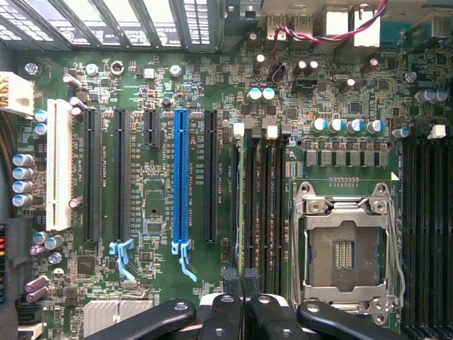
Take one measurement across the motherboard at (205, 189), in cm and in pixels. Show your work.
Actual size ≈ 30.3 cm
Opposite edges: (21, 193), (443, 185)
Size in the image = √((443 − 21)² + (193 − 185)²) = 422 px
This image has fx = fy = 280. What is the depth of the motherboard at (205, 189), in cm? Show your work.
Depth = focal length × actual size / size in the image = 280 × 30.3 / 422 = 20.1 cm
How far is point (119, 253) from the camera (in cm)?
18.4
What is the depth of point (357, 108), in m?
0.203
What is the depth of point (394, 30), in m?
0.195
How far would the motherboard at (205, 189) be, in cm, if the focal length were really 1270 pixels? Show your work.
Depth = focal length × actual size / size in the image = 1270 × 30.3 / 422 = 91.2 cm
